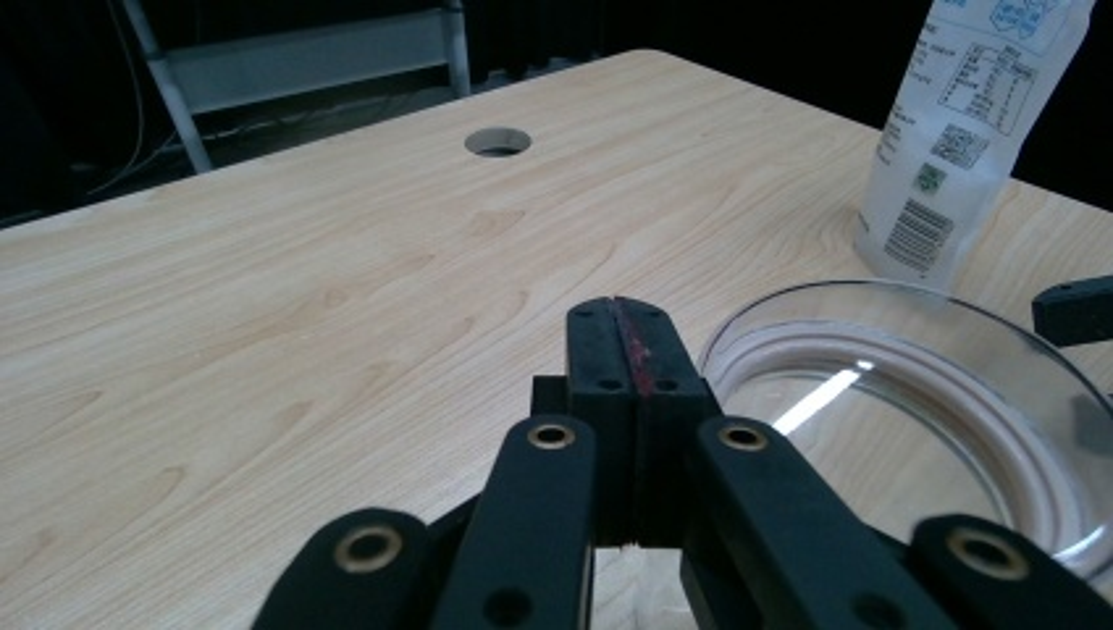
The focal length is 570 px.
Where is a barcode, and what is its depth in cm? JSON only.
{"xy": [922, 229], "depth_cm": 28.3}
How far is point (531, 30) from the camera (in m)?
2.054
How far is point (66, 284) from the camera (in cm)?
29.5
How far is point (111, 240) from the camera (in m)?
0.325
